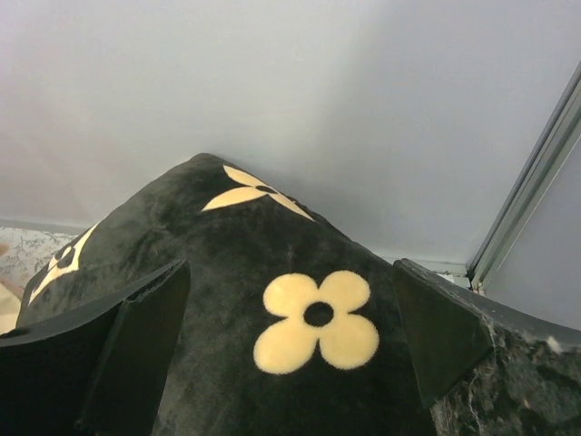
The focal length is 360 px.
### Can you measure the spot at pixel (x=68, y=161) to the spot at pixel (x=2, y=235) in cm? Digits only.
25.8

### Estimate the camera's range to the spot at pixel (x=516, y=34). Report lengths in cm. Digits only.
40.9

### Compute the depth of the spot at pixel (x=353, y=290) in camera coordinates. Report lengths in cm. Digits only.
31.8

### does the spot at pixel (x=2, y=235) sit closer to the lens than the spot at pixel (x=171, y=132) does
no

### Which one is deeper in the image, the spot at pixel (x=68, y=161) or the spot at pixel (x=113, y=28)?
spot at pixel (x=68, y=161)

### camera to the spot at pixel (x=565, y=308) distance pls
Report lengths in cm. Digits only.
44.1

